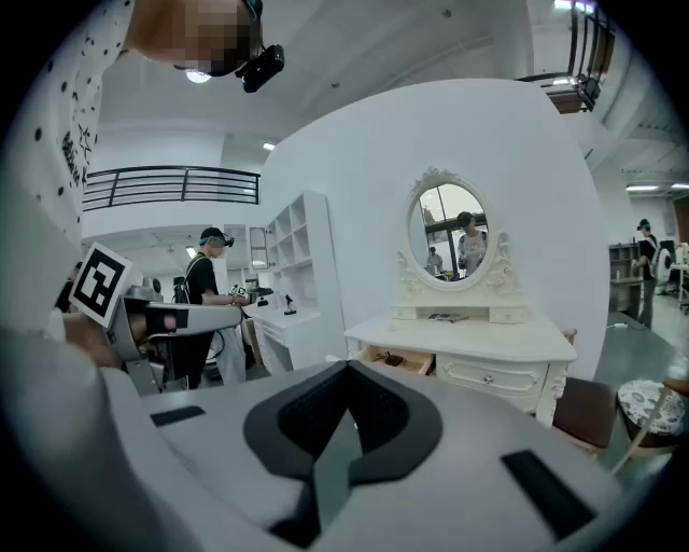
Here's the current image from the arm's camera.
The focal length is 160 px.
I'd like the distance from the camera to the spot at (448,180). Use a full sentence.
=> The image puts the spot at (448,180) at a depth of 73.3 cm.
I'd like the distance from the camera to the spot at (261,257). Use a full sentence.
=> The image puts the spot at (261,257) at a depth of 200.4 cm.
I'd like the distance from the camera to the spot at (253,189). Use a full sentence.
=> The image puts the spot at (253,189) at a depth of 310.8 cm.
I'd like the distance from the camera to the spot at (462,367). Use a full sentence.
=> The image puts the spot at (462,367) at a depth of 48.0 cm.
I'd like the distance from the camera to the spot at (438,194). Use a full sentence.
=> The image puts the spot at (438,194) at a depth of 82.2 cm.
